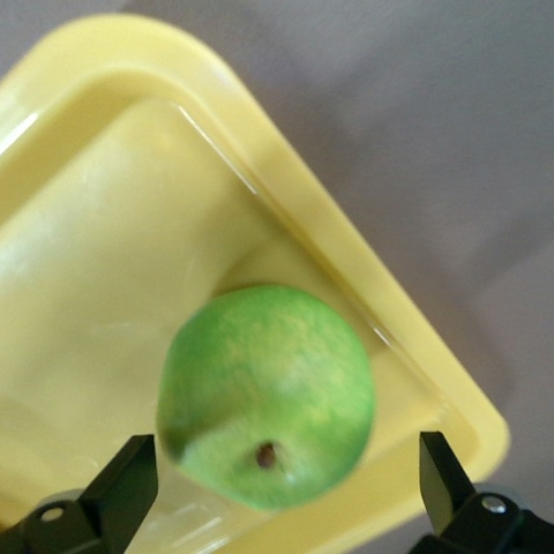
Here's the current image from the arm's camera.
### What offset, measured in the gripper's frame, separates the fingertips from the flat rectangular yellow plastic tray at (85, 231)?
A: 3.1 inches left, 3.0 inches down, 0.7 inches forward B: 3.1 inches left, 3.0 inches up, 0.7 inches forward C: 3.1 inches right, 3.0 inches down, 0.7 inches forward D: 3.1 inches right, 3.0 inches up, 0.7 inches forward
B: 3.1 inches left, 3.0 inches up, 0.7 inches forward

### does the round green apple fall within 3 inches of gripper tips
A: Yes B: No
A: Yes

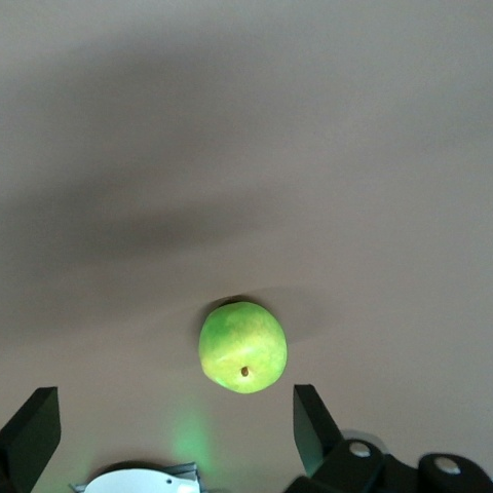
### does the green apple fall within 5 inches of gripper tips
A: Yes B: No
B: No

